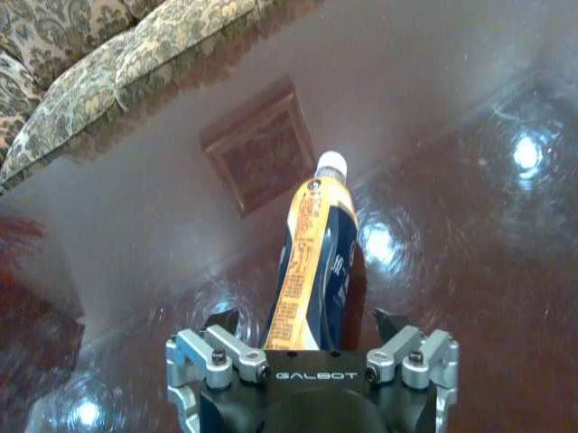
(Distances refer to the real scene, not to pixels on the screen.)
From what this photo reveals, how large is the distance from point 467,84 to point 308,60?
0.847 ft

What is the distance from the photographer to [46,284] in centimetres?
46.5

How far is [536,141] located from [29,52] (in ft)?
6.207

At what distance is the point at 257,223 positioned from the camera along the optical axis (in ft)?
1.195

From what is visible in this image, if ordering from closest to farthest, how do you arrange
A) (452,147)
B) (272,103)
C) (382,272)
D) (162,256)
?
(382,272) → (452,147) → (162,256) → (272,103)

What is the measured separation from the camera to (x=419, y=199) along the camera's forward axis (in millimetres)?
300

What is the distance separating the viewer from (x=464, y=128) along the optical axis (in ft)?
1.059

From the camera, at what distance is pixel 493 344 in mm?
217

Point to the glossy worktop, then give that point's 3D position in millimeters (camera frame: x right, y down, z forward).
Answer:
[452, 135], at (178, -71, 324)

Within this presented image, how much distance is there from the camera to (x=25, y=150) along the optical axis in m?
1.050

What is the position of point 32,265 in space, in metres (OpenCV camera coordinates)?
(-0.450, 0.059, 0.508)

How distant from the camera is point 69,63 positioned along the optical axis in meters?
1.405

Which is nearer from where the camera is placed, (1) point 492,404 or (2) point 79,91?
(1) point 492,404

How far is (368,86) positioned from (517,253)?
0.833ft

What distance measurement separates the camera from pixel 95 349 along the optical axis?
0.359m

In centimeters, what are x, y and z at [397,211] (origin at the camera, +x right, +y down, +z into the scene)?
(10.9, -0.7, 30.2)

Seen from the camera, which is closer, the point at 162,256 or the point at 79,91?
the point at 162,256

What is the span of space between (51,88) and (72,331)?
1.366 metres
